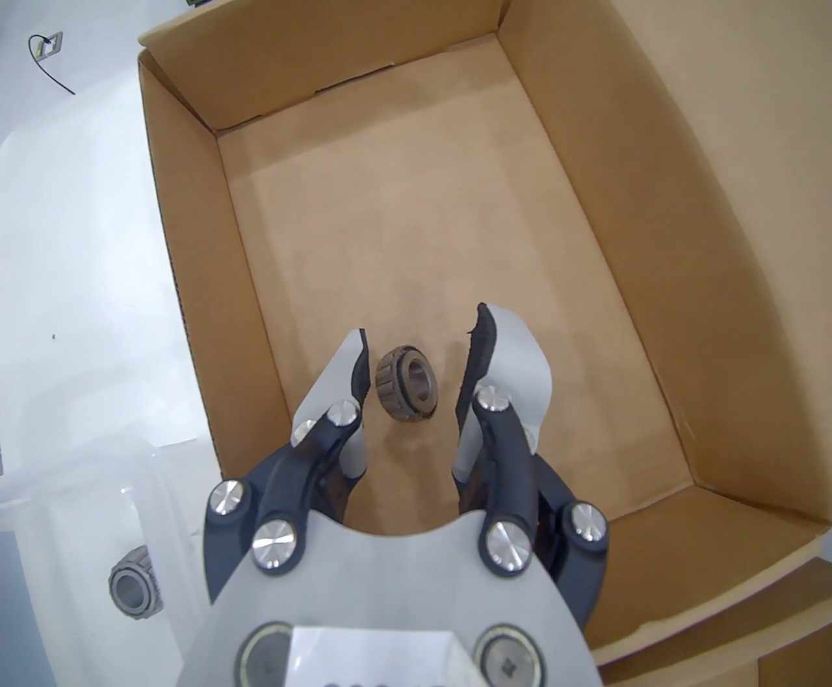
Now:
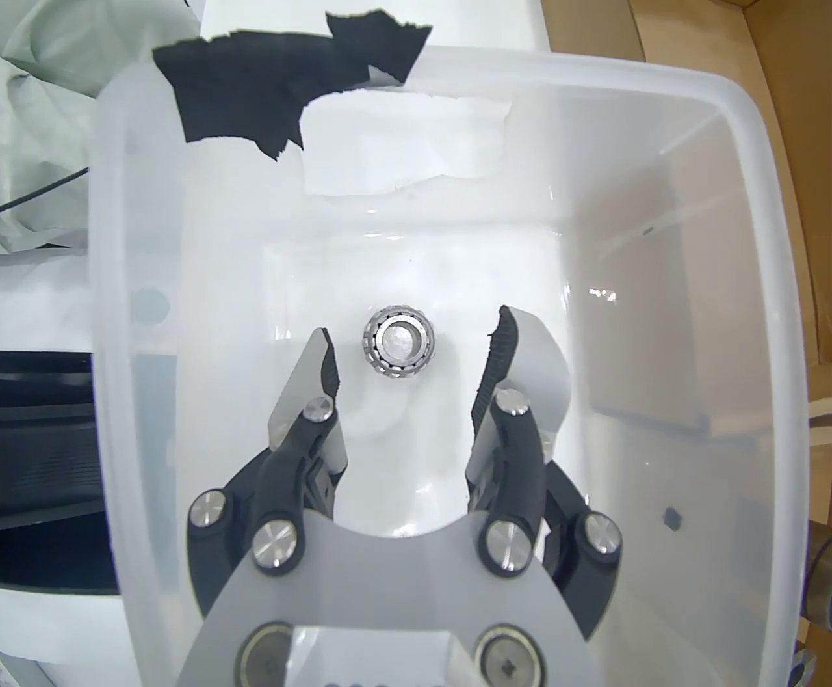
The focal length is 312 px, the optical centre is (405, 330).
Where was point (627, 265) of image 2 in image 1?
hidden
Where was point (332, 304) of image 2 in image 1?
[101, 550]
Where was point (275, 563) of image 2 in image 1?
on the gripper
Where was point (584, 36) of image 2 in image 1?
[212, 254]
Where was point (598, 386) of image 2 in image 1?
hidden
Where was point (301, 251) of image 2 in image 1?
[72, 510]
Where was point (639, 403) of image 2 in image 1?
hidden
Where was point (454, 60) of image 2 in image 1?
out of view
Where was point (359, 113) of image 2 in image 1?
out of view
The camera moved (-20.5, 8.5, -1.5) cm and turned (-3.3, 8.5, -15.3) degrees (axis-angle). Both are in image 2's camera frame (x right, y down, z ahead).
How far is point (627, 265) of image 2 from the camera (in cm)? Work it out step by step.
Match in image 1: hidden, so can't triangulate
Depth ≈ 14.0 cm
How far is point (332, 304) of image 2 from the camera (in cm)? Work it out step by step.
Match in image 1: (101, 550)
Lens distortion: too large to triangulate
Depth ≈ 16.6 cm
